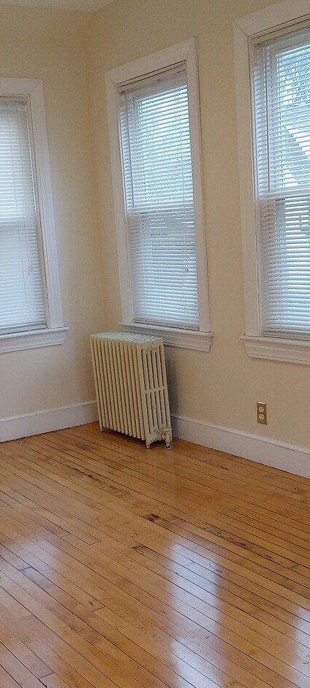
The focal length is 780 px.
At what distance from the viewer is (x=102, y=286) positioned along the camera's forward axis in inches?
223

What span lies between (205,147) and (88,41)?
4.85ft

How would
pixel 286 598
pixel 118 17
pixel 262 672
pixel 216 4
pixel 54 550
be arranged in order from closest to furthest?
pixel 262 672, pixel 286 598, pixel 54 550, pixel 216 4, pixel 118 17

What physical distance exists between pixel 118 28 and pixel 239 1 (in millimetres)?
1172

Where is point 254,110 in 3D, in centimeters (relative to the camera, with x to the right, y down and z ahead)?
(50, -117, 409)

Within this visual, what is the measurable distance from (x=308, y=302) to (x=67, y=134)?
233 cm

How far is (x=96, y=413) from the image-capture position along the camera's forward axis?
5.70 metres

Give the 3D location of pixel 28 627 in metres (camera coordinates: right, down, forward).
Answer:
(-0.46, 1.02, 2.74)

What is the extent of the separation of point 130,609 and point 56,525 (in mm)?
966

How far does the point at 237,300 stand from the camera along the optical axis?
4.40 m

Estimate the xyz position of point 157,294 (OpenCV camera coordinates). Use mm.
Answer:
(15, -315, 5111)

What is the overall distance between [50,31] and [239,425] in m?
2.82

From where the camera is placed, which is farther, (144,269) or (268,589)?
(144,269)

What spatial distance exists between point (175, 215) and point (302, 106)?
1.19 meters

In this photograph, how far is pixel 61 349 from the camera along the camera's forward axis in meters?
5.48

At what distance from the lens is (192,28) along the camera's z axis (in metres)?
4.44

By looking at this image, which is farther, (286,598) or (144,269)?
(144,269)

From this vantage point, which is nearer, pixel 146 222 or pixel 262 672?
pixel 262 672

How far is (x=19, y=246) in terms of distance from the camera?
5254 millimetres

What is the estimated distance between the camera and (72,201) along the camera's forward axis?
5466mm

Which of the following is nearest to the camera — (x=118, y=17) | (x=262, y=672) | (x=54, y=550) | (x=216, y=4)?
(x=262, y=672)

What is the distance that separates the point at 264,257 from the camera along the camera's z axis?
4.19m

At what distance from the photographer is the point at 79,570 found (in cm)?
317
